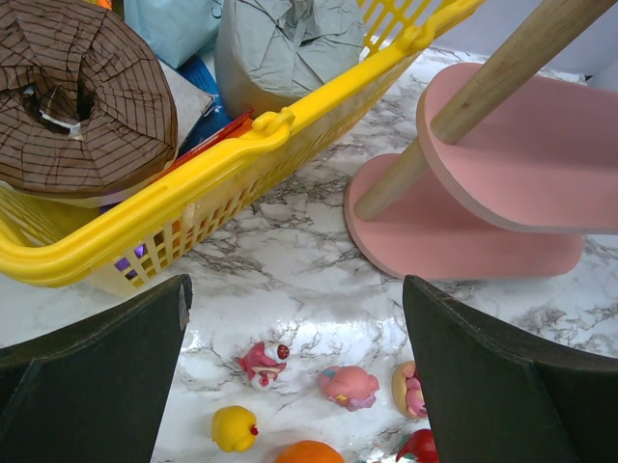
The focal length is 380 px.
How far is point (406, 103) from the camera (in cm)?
61.0
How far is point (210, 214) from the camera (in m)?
0.328
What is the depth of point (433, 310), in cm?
11.1
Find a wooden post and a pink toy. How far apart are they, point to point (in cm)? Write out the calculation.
Wooden post: pixel (554, 24), depth ≈ 21.9 cm
Pink toy: pixel (349, 386), depth ≈ 36.4 cm
Gap in the image plane ≈ 28.9 cm
Depth gap = 36.4 - 21.9 = 14.5 cm
Straight-line distance = sqrt(gap in the image plane^2 + depth gap^2) = sqrt(28.9^2 + 14.5^2) = 32.3 cm
